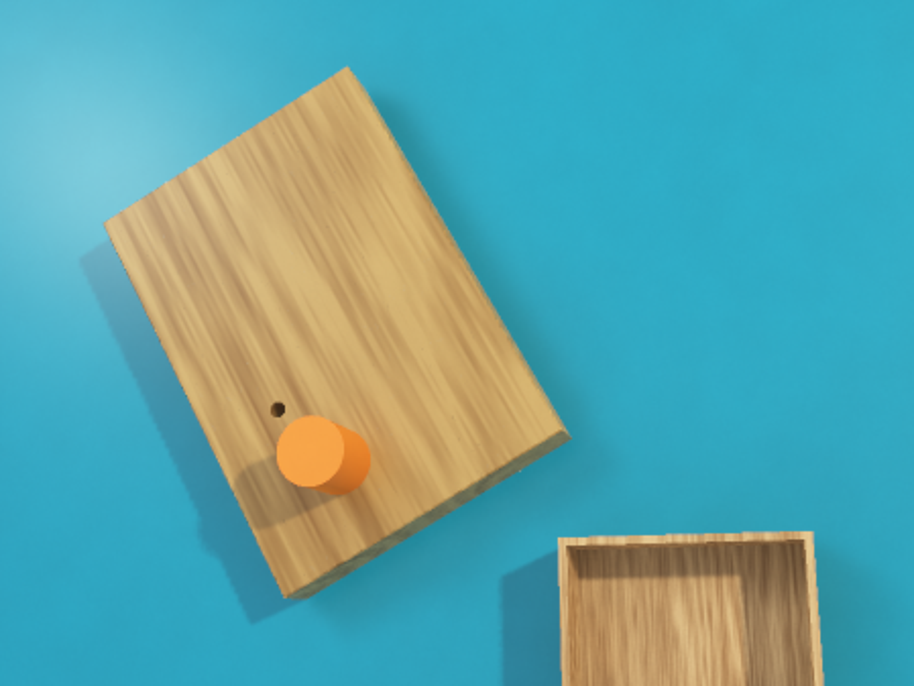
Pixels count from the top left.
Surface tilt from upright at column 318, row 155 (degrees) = 90
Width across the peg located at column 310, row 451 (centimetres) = 2.1
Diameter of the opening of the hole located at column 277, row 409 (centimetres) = 0.5
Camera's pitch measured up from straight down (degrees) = 19
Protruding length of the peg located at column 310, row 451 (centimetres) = 2.5
